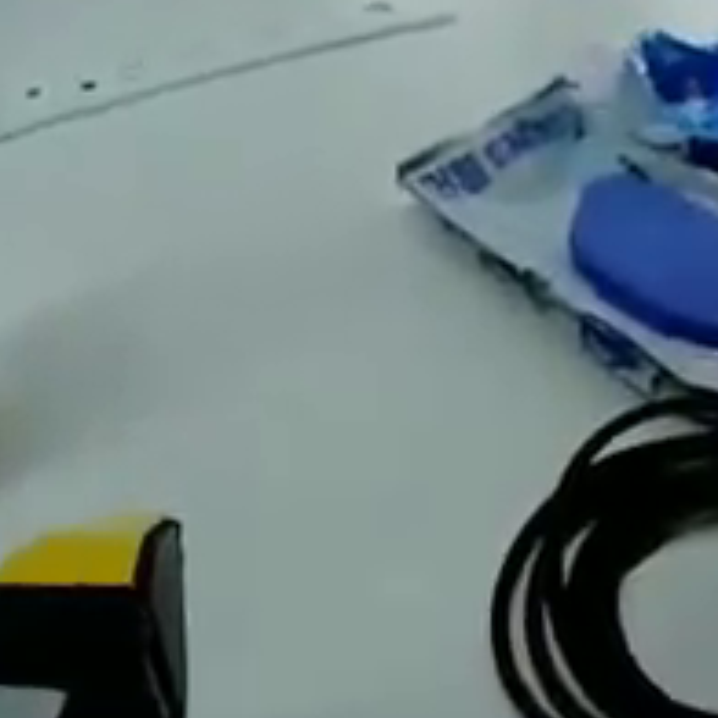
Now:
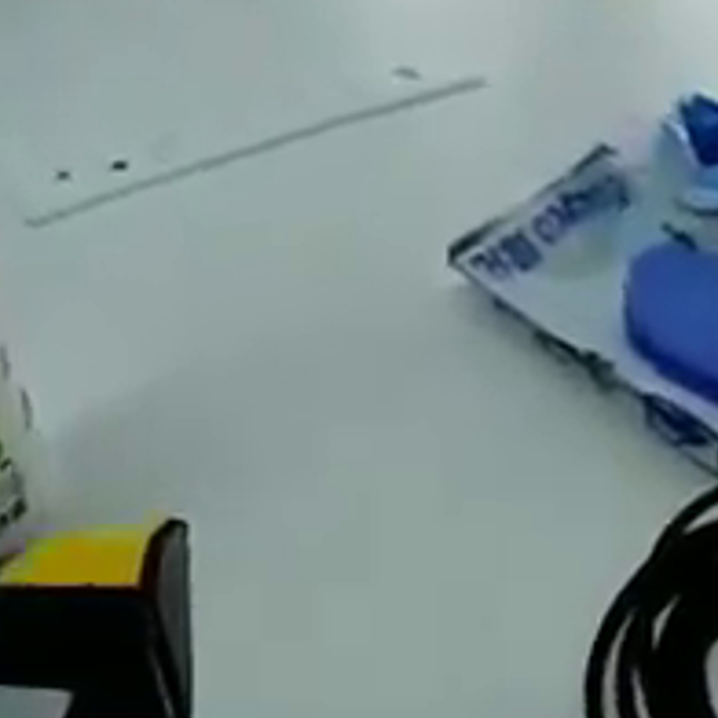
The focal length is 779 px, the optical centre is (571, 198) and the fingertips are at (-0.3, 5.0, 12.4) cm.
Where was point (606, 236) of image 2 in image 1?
[558, 163]
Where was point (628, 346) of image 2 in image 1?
[570, 269]
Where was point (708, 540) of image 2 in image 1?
[626, 466]
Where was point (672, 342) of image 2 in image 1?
[617, 269]
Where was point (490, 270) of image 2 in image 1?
[438, 189]
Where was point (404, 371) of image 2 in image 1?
[345, 288]
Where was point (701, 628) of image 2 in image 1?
[615, 557]
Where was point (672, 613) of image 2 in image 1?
[585, 541]
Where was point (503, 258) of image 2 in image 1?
[452, 179]
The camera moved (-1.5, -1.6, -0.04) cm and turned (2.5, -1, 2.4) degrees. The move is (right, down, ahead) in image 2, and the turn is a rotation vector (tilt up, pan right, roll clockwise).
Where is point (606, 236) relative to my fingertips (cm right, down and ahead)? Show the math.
Same point in image 1: (558, 163)
Lens distortion: small
Without the rotation = (558, 163) rotated by (-2.5, 1, -2.4) degrees = (571, 197)
Parallax in y = 197 - 236 = -39 px
Pixels from centre = 197 - 198 = -1 px
Depth = (focal length × move down - pixels from centre × move ahead) / parallax = (779 × (-1.6) - (-1) × (-0.04)) / (-39) = (-1246.4 - 0.04) / (-39) = -1246.44 / (-39) = 32.0 cm
Right of the camera = (x - centre x) × depth / focal length = (606 - 571) × 32.0 / 779 = 1.4 cm
Down from the camera = (y - centre y) × depth / focal length = (236 - 198) × 32.0 / 779 = 1.6 cm
From the fingertips = (right, down, depth) - fingertips = (1.4, 1.6, 32.0) - (-0.3, 5.0, 12.4) = (1.7, -3.4, 19.6) cm
Between the fingers? no
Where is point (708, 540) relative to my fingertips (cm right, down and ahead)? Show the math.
Same point in image 1: (626, 466)
Lens distortion: too large to triangulate
Estimated depth ≈ 20.5 cm
Right of the camera ≈ 3.9 cm
Down from the camera ≈ 9.8 cm
From the fingertips = (right, down, depth) - fingertips = (3.9, 9.8, 20.5) - (-0.3, 5.0, 12.4) = (4.2, 4.8, 8.1) cm
Between the fingers? no
